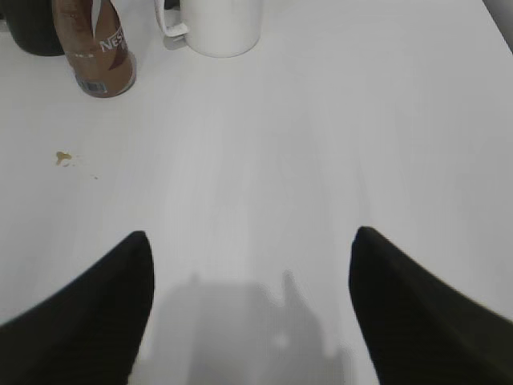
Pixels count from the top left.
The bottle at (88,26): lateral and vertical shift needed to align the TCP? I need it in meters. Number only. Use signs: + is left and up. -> (0.130, 0.052)
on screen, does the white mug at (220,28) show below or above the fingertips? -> above
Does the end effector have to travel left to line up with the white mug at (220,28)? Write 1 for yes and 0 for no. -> 1
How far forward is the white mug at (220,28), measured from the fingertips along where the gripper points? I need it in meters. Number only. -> 0.323
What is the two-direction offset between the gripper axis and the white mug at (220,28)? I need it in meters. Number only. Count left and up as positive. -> (0.028, 0.046)
